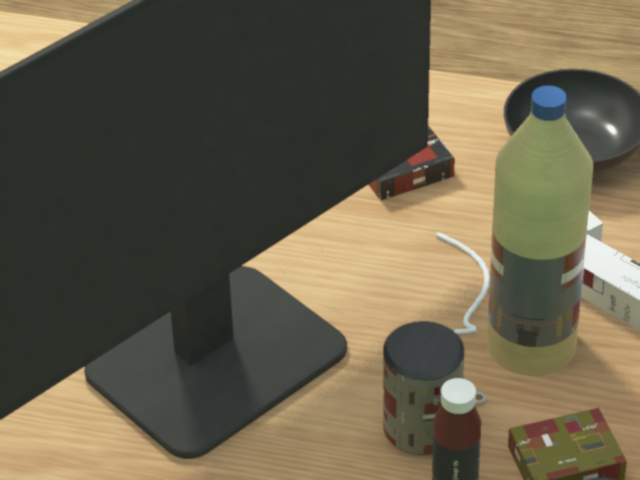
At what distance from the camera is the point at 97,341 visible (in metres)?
1.846

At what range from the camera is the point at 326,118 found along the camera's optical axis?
6.298ft

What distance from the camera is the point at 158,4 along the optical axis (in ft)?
5.501

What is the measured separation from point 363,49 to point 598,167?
0.363 metres

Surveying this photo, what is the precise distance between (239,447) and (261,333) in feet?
0.462

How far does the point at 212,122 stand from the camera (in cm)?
180.3

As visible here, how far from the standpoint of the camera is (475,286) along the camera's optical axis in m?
2.073

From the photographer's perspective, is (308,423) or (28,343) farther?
(308,423)

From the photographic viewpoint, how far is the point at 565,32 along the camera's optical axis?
3469mm

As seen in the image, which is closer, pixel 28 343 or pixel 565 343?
pixel 28 343

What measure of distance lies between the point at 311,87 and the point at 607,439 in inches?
16.63

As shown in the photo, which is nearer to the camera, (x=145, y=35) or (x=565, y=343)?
(x=145, y=35)

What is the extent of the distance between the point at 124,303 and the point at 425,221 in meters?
0.422

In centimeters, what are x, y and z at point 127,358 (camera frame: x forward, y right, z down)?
(199.5, -18.7, 11.5)

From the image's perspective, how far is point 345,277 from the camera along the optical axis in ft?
6.845

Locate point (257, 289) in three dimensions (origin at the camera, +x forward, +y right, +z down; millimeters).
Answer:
(2062, -63, 50)

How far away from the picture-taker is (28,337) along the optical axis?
177.5 centimetres
